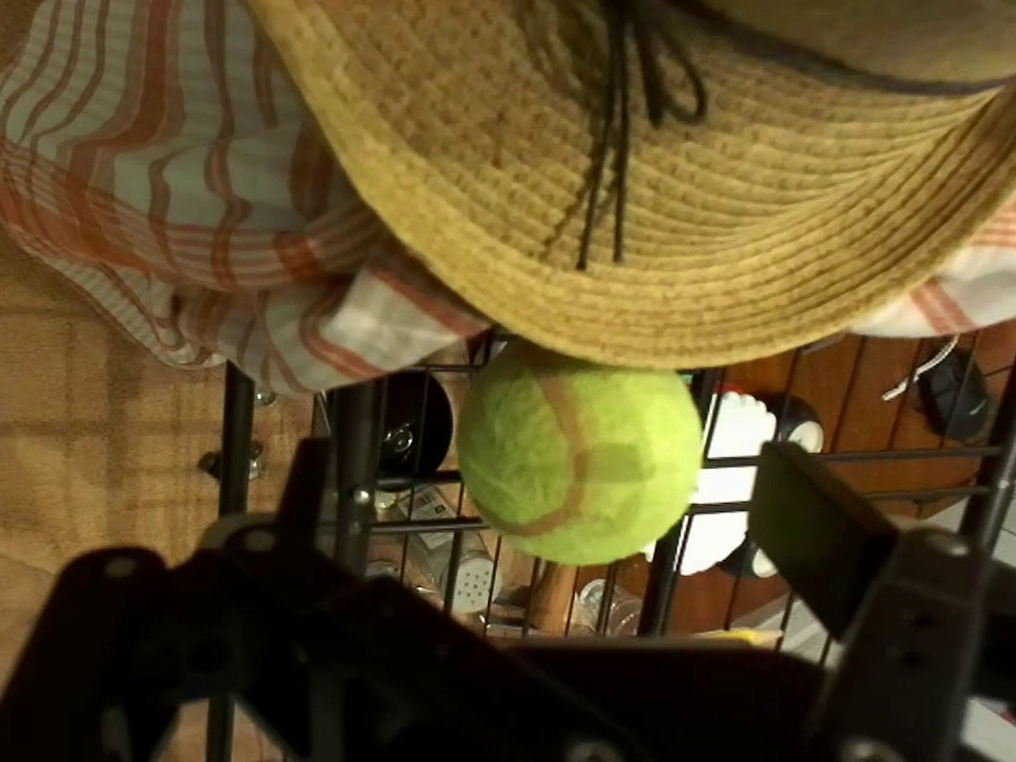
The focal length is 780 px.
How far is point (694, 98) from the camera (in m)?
0.17
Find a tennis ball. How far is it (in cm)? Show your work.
Position in the image: (580, 430)
Endpoints: (457, 435), (695, 483)
Apparent size = √((695 - 457)² + (483 - 435)²) = 243 px
Physical size ≈ 6.0 cm
Distance = focal length · physical size / apparent size = 780 · 6.0 / 243 = 19.3 cm
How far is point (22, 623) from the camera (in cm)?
52.1
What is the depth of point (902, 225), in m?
0.21
